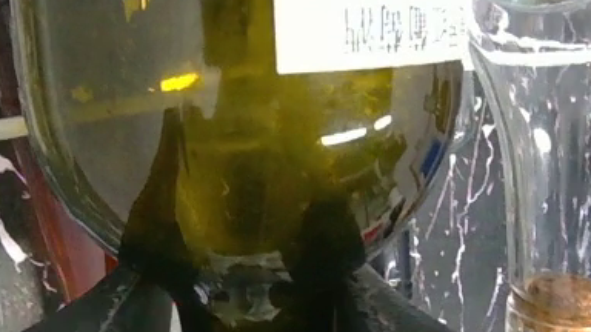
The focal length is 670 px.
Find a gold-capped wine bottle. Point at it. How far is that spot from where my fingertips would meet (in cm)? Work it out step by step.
Where the fingertips would meet: pixel (243, 244), depth ≈ 14.9 cm
Gold-capped wine bottle: pixel (236, 36), depth ≈ 8.2 cm
Ahead = object depth - fingertip depth = 8.2 - 14.9 = -6.7 cm
Right of the fingertips ≈ 0.0 cm
Down from the fingertips ≈ -3.3 cm
Distance = √(ahead² + right² + down²) = √((-6.7)² + 0.0² + (-3.3)²) = 7.5 cm
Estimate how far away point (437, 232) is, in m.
0.341
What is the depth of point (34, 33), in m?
0.090
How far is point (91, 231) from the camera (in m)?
0.105
